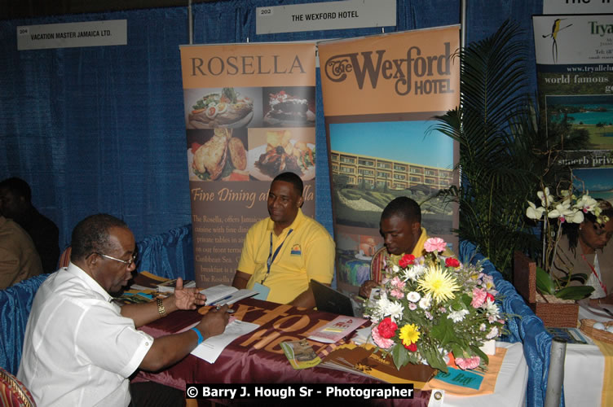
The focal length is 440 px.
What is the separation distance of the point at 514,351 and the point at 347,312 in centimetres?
83

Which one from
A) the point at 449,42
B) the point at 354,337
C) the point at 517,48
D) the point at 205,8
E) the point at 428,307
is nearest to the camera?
the point at 428,307

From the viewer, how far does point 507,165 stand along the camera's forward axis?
11.5 ft

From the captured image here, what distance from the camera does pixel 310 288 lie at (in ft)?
10.5

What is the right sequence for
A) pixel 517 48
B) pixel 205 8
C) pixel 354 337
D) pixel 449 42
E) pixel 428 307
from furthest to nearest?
pixel 205 8 → pixel 517 48 → pixel 449 42 → pixel 354 337 → pixel 428 307

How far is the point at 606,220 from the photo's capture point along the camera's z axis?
256 cm

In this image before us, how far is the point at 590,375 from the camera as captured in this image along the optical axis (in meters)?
2.09

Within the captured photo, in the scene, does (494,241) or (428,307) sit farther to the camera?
(494,241)

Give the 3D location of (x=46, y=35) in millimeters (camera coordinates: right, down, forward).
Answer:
(-3376, -2182, 5746)

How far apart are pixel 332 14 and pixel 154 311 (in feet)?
11.9

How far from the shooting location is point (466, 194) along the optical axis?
371 centimetres

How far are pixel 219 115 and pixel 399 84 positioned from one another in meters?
1.81

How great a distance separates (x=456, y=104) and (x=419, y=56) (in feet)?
1.66

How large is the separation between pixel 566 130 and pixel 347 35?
2.42 meters

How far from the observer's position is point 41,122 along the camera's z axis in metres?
6.02

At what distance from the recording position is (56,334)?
167 centimetres

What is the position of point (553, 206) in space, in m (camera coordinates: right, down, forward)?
(1.49, 0.02, 2.67)

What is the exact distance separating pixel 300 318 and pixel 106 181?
4.52m

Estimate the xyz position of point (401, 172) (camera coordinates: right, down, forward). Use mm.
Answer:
(818, -263, 3818)

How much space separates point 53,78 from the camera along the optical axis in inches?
233

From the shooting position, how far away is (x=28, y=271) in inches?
149

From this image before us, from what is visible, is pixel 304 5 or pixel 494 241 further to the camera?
pixel 304 5

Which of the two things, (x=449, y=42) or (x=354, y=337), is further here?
(x=449, y=42)
